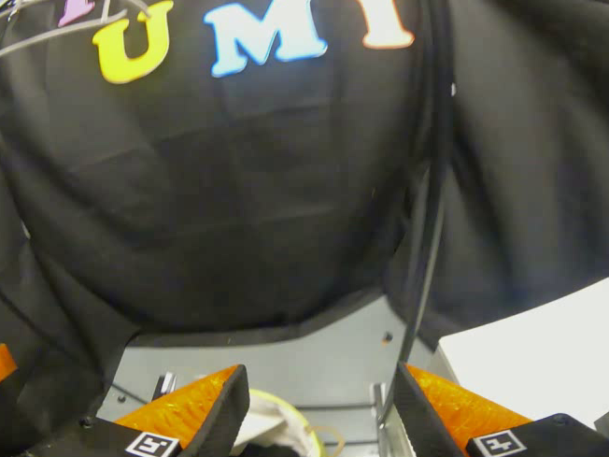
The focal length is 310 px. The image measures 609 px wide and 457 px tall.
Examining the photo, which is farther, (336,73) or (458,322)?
(458,322)

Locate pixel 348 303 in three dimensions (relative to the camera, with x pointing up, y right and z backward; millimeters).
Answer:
(-373, 194, -1276)

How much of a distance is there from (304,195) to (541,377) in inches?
32.94

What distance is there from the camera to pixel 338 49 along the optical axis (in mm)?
736

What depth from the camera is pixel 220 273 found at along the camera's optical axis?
106.9 centimetres

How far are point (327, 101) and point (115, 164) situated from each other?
2.320 ft

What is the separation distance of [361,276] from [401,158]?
566 mm

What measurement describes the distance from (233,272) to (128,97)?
2.588 ft

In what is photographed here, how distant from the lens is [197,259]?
3.373 ft

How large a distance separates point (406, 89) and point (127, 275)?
1.24m

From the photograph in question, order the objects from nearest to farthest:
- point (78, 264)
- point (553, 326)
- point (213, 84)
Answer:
point (553, 326) < point (213, 84) < point (78, 264)

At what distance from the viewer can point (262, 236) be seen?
1.01 metres

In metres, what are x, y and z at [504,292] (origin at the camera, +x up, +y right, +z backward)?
(-0.233, 0.670, -0.825)

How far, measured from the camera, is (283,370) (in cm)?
104.4

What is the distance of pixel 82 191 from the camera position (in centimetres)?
83.6

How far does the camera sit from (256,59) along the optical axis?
74.0cm

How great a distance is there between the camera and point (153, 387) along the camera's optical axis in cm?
97.6

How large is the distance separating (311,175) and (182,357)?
100.6cm

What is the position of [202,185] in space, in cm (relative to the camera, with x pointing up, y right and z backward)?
(15.6, -32.2, -90.2)

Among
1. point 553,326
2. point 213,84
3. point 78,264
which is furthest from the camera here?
point 78,264

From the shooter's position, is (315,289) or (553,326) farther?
(315,289)

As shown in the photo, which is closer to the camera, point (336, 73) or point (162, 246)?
point (336, 73)

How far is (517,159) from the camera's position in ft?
2.13
